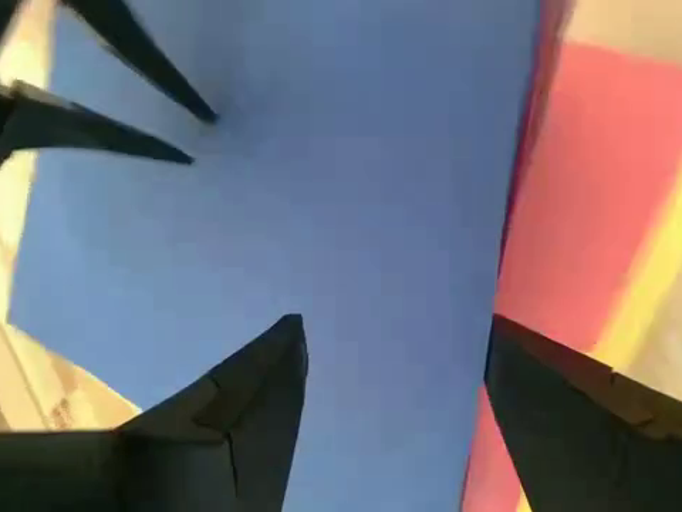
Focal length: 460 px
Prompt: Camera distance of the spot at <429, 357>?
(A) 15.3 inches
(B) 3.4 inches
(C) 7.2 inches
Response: C

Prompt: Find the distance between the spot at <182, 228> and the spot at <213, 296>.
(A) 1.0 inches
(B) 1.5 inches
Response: B

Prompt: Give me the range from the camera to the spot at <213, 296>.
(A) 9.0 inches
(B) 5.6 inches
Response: A

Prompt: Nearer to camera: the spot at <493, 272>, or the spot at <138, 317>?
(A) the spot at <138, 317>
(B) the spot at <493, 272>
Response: B

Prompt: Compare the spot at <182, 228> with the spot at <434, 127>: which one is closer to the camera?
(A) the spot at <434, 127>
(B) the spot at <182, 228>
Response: A

